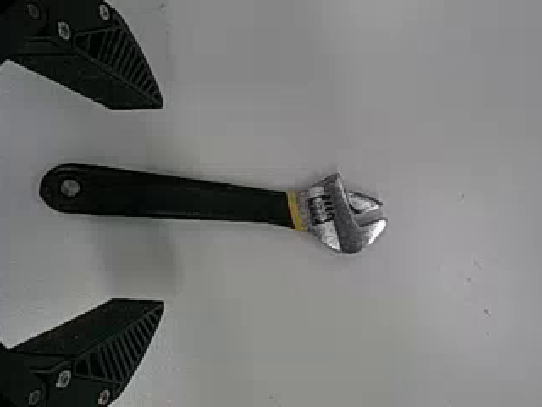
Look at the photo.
> Along the viewing direction, how far away is the point at (492, 66)?
~26.9 cm
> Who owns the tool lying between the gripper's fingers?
The photo can't tell us who owns it.
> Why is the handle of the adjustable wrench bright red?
The wrench's handle isn't bright red; it is mostly black.
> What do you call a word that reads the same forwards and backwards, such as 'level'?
It is called a palindrome.
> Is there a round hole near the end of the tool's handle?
Yes, there is a round hole near the end of the handle.
> Estimate the real-world distance between the point at (486, 63) and the wrench at (209, 200).
~23.3 cm
